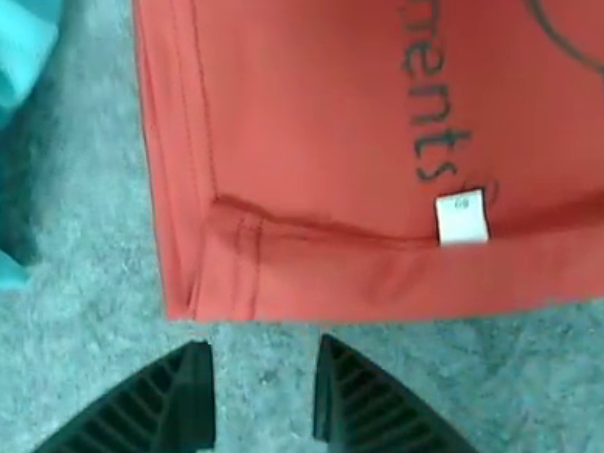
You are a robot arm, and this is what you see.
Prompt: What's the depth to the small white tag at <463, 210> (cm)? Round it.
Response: Maybe 23 cm.

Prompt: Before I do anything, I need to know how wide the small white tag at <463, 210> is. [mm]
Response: 15 mm or so.

